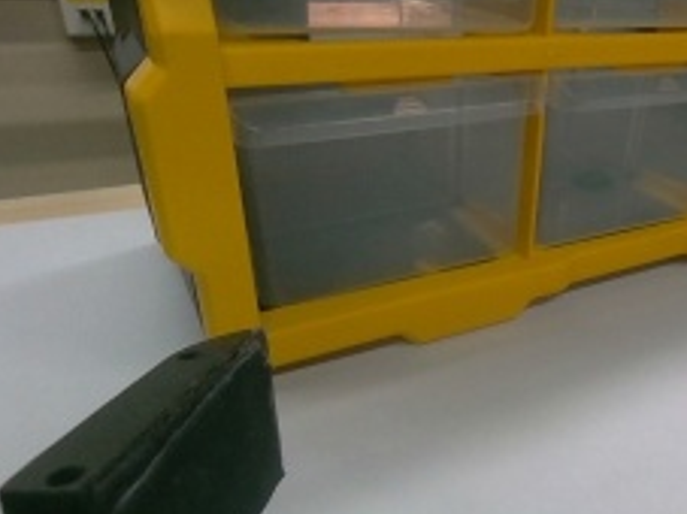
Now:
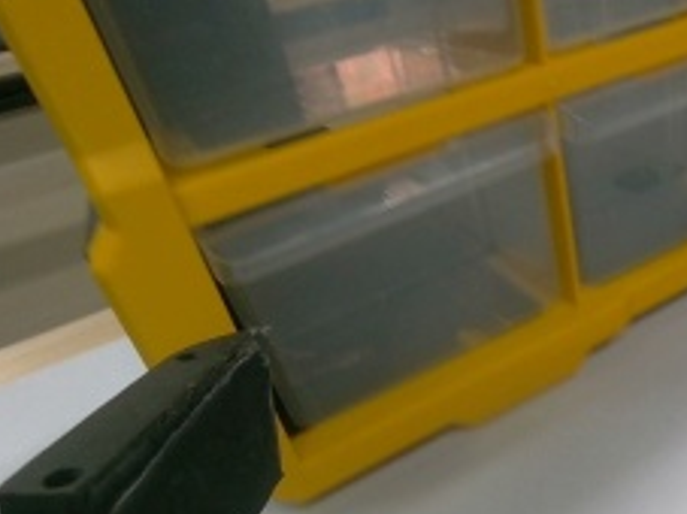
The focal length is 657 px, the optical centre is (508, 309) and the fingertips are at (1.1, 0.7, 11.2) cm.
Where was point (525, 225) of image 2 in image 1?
[499, 174]
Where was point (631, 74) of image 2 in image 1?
[614, 66]
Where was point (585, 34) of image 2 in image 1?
[583, 22]
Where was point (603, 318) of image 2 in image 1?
[548, 274]
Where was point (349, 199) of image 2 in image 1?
[364, 102]
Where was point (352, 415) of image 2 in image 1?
[315, 306]
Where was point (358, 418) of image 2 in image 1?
[321, 309]
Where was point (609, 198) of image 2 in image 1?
[566, 187]
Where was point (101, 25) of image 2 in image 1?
out of view
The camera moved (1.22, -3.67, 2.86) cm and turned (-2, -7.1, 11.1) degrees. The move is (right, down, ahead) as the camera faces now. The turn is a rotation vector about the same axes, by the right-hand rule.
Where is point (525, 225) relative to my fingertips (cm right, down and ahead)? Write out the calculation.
Same point in image 1: (499, 174)
Lens distortion: small
With the camera's turn undone = (499, 174) rotated by (2, 7.1, -11.1) degrees = (552, 146)
Parallax in y = 146 - 225 = -79 px
Pixels from centre = 146 - 309 = -163 px
Depth = (focal length * move down - pixels from centre * move ahead) / parallax = (657 * (-3.67) - (-163) * 2.86) / (-79) = (-2411.19 - (-466.18)) / (-79) = -1945.01 / (-79) = 24.6 cm
Right of the camera = (x - centre x) * depth / focal length = (525 - 508) * 24.6 / 657 = 0.6 cm
Down from the camera = (y - centre y) * depth / focal length = (225 - 309) * 24.6 / 657 = -3.1 cm
From the fingertips = (right, down, depth) - fingertips = (0.6, -3.1, 24.6) - (1.1, 0.7, 11.2) = (-0.5, -3.8, 13.4) cm
Between the fingers? no
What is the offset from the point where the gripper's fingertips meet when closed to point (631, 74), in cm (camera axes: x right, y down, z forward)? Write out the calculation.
Same point in image 1: (614, 66)
Lens distortion: small
With the camera's turn undone = (614, 66) rotated by (2, 7.1, -11.1) degrees = (648, 9)
Parallax in y = 9 - 74 = -65 px
Pixels from centre = 9 - 309 = -300 px
Depth = (focal length * move down - pixels from centre * move ahead) / parallax = (657 * (-3.67) - (-300) * 2.86) / (-65) = (-2411.19 - (-858)) / (-65) = -1553.19 / (-65) = 23.9 cm
Right of the camera = (x - centre x) * depth / focal length = (631 - 508) * 23.9 / 657 = 4.5 cm
Down from the camera = (y - centre y) * depth / focal length = (74 - 309) * 23.9 / 657 = -8.5 cm
From the fingertips = (right, down, depth) - fingertips = (4.5, -8.5, 23.9) - (1.1, 0.7, 11.2) = (3.4, -9.2, 12.7) cm
Between the fingers? no
